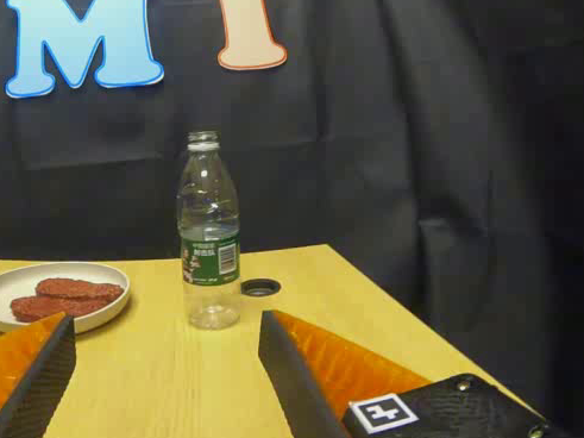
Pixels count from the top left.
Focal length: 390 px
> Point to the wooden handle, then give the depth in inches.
I can't tell, because I don't see any wooden handle.
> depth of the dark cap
The dark cap is at a depth of 19.2 inches.
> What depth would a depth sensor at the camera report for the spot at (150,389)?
The camera is separated from the spot at (150,389) by 10.8 inches.
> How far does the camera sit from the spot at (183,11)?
Seen from the camera, the spot at (183,11) lies at a depth of 27.4 inches.
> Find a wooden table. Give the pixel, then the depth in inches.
(164,436), 8.7 inches
